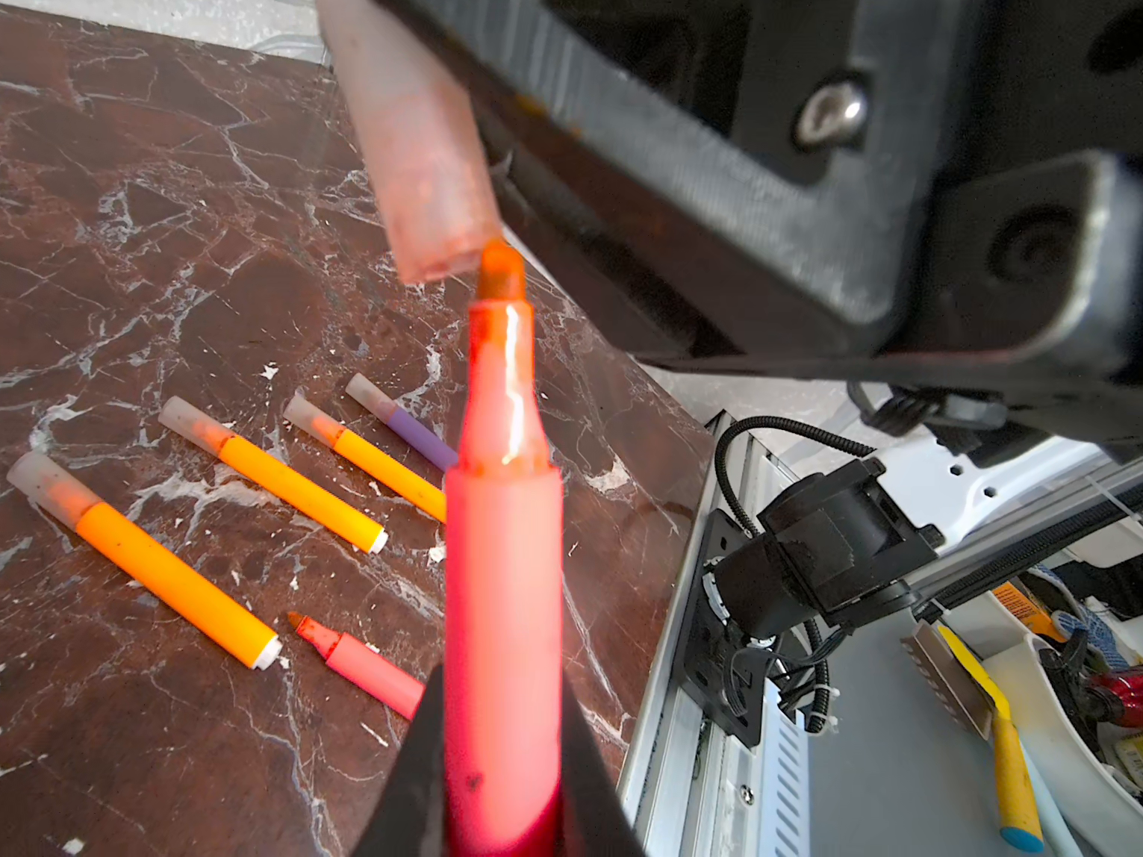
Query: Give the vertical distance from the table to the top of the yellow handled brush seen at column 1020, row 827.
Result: 3.2 cm
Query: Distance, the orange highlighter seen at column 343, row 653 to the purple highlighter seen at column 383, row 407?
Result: 15.5 cm
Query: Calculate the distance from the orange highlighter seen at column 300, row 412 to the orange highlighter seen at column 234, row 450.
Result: 4.8 cm
